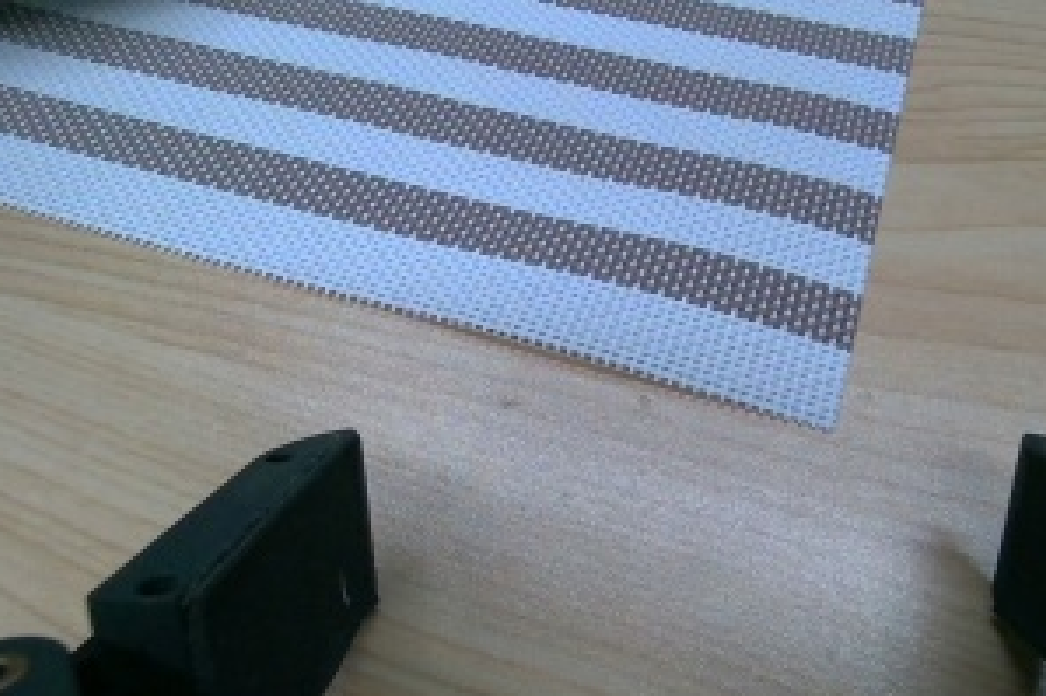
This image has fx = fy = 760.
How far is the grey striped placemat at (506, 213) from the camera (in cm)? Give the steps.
Real size ~ 14.8 cm
Opposite edges: (29, 213), (876, 213)
Size in pixels = 876 - 29 = 847 px
Distance from the camera = focal length * real size / size in pixels = 760 * 14.8 / 847 = 13.3 cm
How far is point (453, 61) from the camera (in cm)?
15.1
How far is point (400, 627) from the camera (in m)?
0.098
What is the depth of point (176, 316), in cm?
12.2
